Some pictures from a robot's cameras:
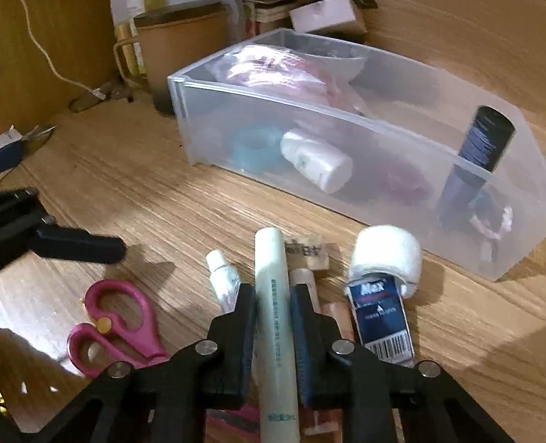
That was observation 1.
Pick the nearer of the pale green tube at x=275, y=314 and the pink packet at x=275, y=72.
The pale green tube.
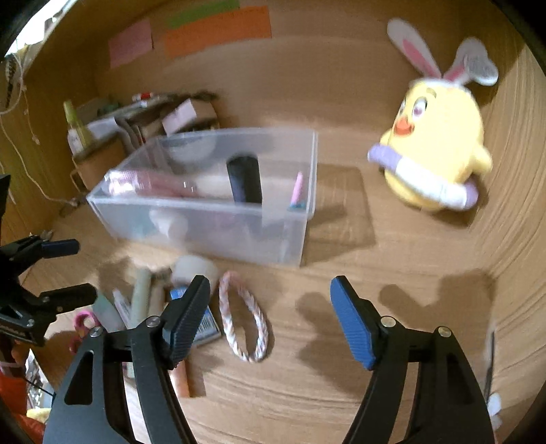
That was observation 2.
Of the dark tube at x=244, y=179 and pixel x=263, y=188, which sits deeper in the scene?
Pixel x=263, y=188.
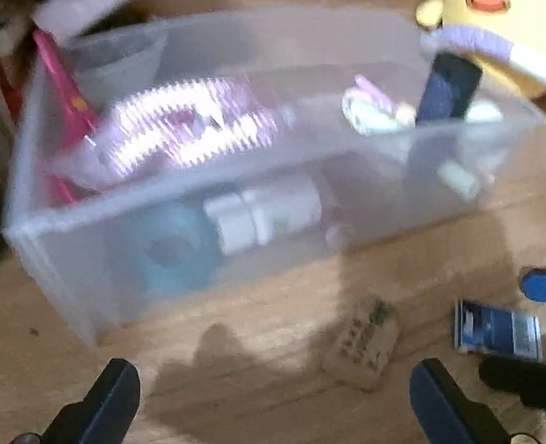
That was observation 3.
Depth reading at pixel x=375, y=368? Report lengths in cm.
14.3 cm.
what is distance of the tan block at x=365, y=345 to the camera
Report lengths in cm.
15.0 cm.
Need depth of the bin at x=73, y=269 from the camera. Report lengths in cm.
11.7 cm.
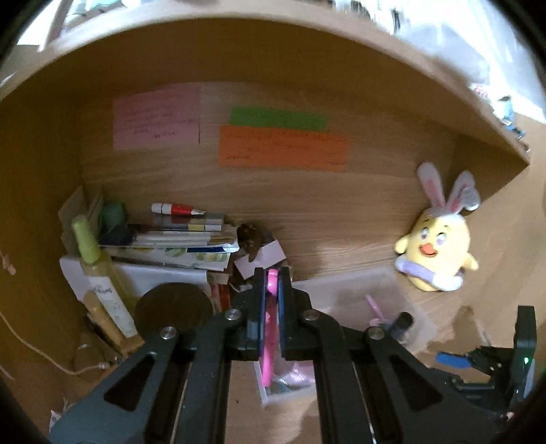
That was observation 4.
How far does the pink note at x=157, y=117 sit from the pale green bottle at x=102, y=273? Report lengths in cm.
22.1 cm.
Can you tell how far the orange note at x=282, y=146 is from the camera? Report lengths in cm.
30.2 cm.
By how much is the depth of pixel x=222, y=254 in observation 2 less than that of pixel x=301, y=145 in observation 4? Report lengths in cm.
9.9 cm.
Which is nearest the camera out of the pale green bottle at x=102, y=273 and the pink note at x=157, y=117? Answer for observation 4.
The pale green bottle.
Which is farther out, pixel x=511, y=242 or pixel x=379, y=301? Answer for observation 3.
Pixel x=511, y=242.
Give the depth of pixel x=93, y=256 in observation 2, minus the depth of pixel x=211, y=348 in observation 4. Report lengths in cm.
16.7 cm.
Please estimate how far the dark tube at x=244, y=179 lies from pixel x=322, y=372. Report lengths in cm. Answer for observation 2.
16.0 cm.
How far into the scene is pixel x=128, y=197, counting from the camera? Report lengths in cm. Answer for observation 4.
28.8 cm.
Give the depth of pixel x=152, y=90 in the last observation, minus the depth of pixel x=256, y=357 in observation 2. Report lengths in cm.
8.3 cm.
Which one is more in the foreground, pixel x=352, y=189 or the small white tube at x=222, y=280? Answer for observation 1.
The small white tube at x=222, y=280.
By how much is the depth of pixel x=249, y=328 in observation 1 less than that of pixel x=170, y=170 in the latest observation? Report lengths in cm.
19.7 cm.
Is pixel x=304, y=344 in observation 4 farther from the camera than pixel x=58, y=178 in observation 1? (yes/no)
No.
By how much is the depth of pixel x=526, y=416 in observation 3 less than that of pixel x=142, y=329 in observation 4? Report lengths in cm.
2.4 cm.
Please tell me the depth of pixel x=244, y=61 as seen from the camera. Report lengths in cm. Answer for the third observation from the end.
26.9 cm.
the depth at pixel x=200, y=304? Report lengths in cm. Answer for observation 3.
17.1 cm.
